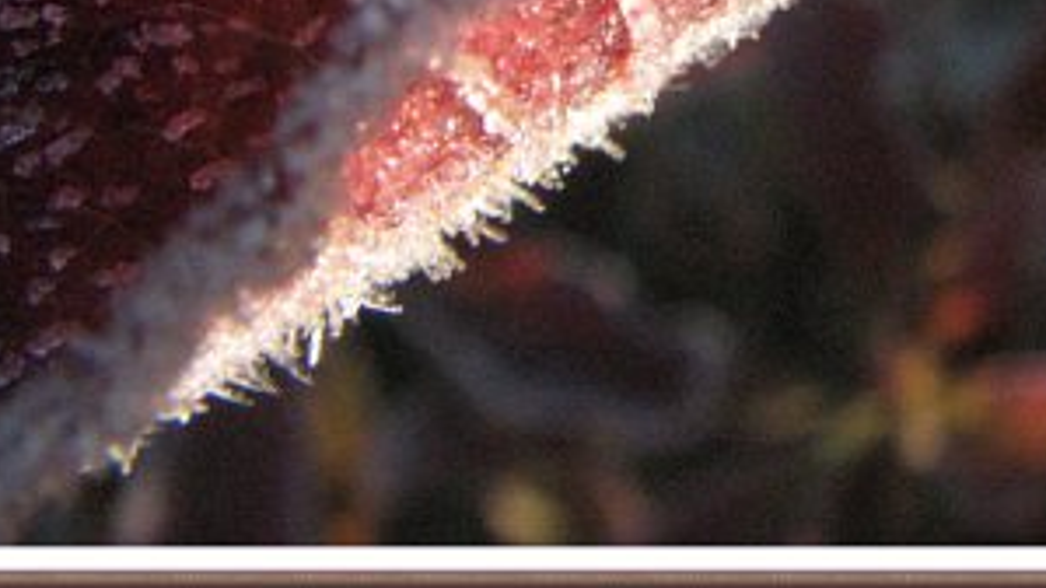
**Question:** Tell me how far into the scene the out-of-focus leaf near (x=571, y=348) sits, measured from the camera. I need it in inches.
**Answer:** 6.3 inches.

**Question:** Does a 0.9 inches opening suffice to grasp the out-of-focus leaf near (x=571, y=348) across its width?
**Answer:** Yes.

